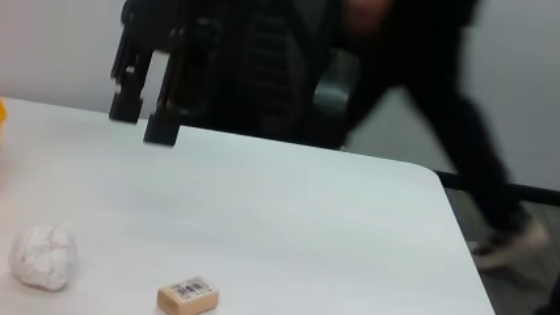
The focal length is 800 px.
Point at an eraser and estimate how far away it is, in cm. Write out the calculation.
Location: (189, 298)
Opposite edges: (158, 307), (216, 290)
Size in the image = sqrt((216 - 158)^2 + (307 - 290)^2) = 60 px
Real size ≈ 3.6 cm
Distance = focal length * real size / size in the image = 800 * 3.6 / 60 = 48.0 cm
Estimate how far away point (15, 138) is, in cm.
72.6
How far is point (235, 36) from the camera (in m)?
1.753
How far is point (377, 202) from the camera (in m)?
0.696
